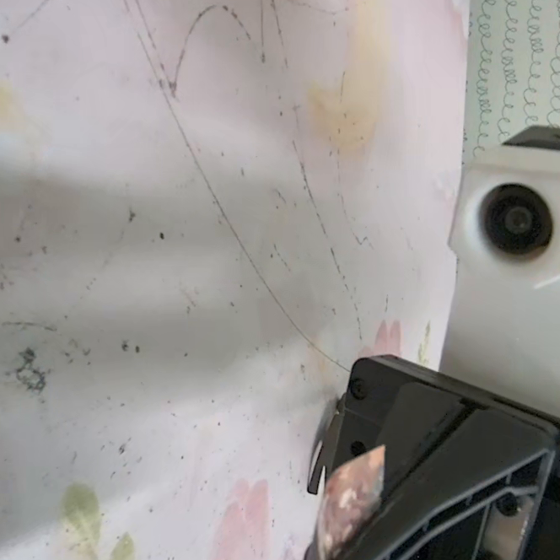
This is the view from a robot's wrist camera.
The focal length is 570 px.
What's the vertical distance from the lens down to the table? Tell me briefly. It's 0.146 metres up.
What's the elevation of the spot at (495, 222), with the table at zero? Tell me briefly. Its height is 0.118 metres.
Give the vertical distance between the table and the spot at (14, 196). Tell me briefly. It's 0.000 metres up.
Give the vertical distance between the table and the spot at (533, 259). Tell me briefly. Its height is 0.129 metres.
